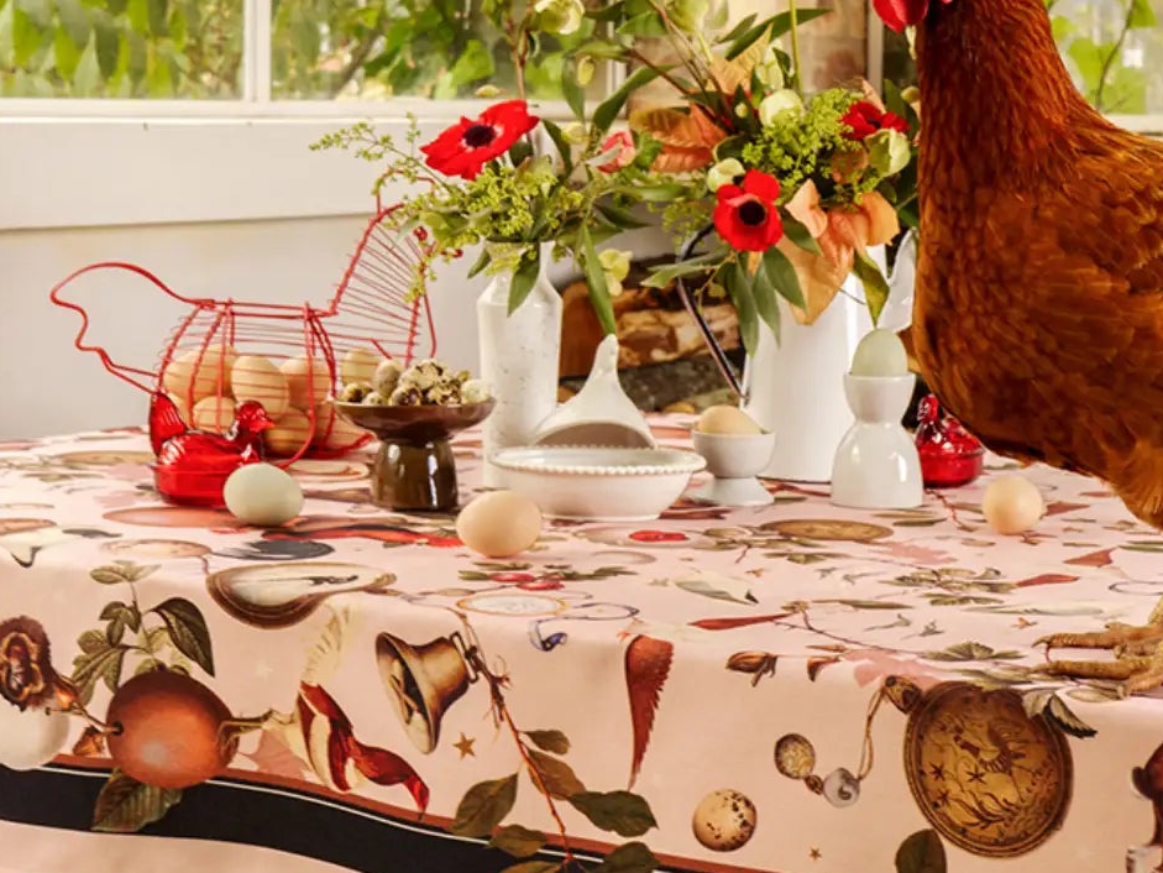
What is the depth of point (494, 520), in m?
1.787
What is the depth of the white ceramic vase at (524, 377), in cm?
218.0
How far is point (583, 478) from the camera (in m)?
1.996
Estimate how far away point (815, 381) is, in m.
2.191
